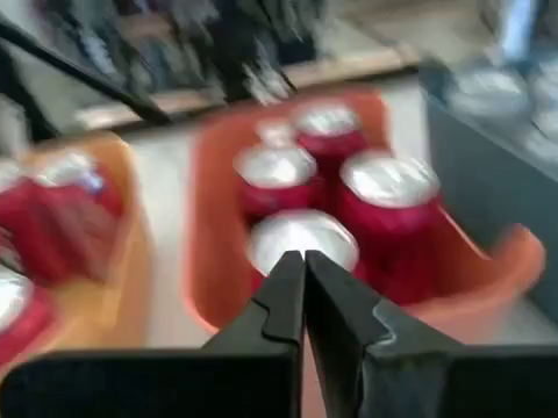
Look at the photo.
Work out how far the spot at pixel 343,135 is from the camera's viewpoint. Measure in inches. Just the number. 11.5
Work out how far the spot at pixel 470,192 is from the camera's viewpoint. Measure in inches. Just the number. 12.7
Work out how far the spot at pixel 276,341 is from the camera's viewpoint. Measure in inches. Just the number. 2.4
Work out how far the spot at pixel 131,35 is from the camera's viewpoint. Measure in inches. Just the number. 73.2
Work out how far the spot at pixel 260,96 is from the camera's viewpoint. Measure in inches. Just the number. 18.4
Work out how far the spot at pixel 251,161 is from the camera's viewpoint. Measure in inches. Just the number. 11.0
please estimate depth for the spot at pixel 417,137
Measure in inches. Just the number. 20.2
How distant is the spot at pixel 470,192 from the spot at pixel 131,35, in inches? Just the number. 77.6
